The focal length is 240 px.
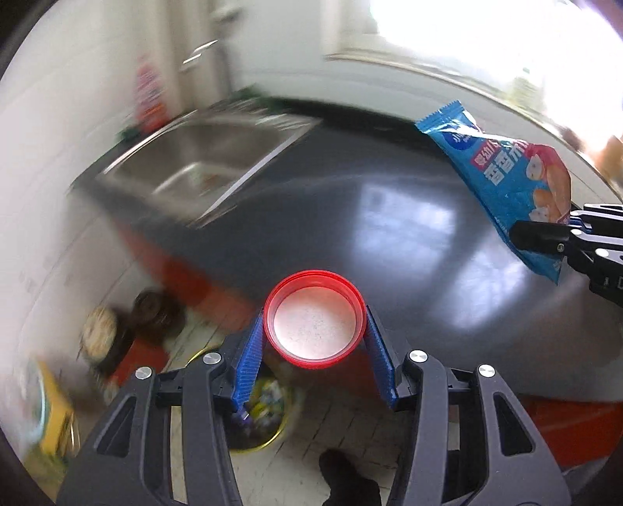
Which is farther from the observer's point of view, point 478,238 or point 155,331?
point 155,331

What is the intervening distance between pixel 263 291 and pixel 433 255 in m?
0.211

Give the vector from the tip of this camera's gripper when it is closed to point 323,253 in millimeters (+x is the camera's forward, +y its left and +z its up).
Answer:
(147, -14, 34)

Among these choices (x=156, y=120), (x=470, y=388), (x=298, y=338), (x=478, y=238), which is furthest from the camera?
(x=156, y=120)

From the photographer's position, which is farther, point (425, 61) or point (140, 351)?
point (140, 351)

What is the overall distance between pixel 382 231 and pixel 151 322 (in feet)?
3.092

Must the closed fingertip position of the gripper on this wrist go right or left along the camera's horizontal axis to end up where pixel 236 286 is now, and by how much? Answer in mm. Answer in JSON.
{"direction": "left", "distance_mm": 82}

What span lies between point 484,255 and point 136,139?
3.135 feet

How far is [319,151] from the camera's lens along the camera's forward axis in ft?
1.411

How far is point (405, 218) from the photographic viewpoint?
318mm

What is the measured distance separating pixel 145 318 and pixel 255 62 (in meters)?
1.003

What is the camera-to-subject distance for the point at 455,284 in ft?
0.824

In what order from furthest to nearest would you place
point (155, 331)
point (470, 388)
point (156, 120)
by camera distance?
point (155, 331)
point (156, 120)
point (470, 388)

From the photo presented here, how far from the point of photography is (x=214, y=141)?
61.5 centimetres

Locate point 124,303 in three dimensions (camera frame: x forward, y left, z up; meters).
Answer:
(0.828, 0.857, -0.230)

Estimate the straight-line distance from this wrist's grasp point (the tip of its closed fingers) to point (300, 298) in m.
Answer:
0.012

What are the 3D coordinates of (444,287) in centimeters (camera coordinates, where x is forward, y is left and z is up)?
(24.9, -15.5, -4.0)

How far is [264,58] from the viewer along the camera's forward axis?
488 millimetres

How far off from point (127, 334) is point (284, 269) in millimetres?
798

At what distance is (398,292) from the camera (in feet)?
0.808

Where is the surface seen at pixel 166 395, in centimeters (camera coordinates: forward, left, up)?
(6.0, 5.0, -4.9)

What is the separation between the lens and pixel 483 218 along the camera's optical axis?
12.94 inches

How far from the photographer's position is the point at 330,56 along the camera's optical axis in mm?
439

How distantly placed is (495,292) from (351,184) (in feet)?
0.881

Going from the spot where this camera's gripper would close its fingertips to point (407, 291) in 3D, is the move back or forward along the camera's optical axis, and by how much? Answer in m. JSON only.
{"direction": "forward", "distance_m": 0.116}

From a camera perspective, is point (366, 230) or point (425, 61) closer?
point (366, 230)

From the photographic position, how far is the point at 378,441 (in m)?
0.672
